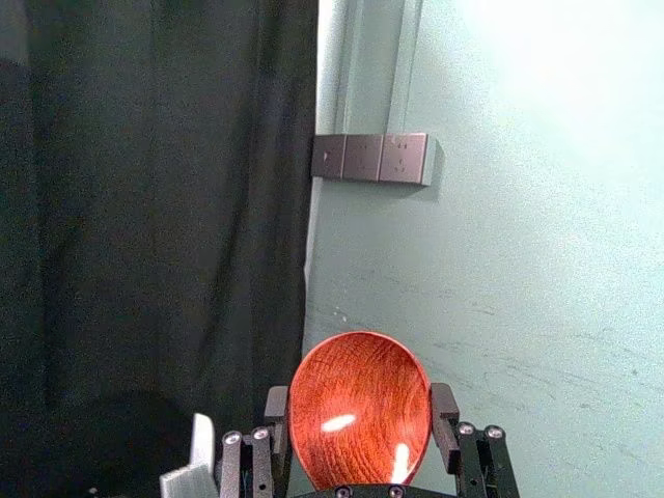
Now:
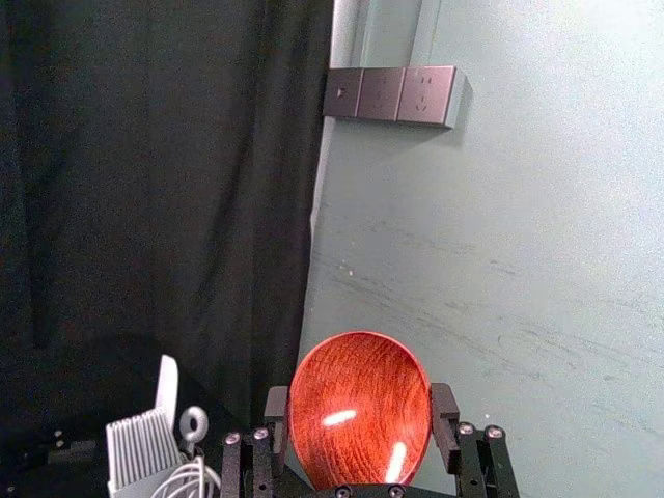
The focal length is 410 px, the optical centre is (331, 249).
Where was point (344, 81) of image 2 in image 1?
[329, 146]
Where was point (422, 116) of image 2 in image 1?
[401, 176]
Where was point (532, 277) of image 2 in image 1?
[509, 317]
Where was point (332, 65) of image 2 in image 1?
[318, 132]
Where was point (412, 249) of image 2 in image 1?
[400, 295]
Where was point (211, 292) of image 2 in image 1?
[212, 345]
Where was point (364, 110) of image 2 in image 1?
[349, 171]
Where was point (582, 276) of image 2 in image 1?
[552, 314]
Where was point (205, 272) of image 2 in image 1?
[207, 326]
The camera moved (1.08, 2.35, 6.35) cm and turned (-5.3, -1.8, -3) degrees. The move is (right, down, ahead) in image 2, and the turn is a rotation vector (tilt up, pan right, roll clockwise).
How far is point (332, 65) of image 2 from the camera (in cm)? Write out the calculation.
In image 1: (318, 132)
Lens distortion: small
Corrected for the turn = (318, 132) rotated by (5.3, 1.8, 3) degrees = (338, 90)
Parallax in y = 90 − 65 = 25 px
Pixels from centre = 90 − 249 = -159 px
Depth = (focal length × move down − pixels from centre × move ahead) ÷ parallax = (410 × 2.35 − (-159) × 6.35) ÷ 25 = (963.5 − (-1009.65)) ÷ 25 = 1973.15 ÷ 25 = 78.9 cm
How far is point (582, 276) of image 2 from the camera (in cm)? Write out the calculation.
In image 1: (552, 314)
Lens distortion: small
Corrected for the turn = (552, 314) rotated by (5.3, 1.8, 3) degrees = (563, 288)
Parallax in x = 563 − 582 = -19 px
Pixels from centre = 563 − 331 = 232 px
Depth = (focal length × move right − pixels from centre × move ahead) ÷ parallax = (410 × 1.08 − 232 × 6.35) ÷ (-19) = (442.8 − 1473.2) ÷ (-19) = -1030.4 ÷ (-19) = 54.2 cm
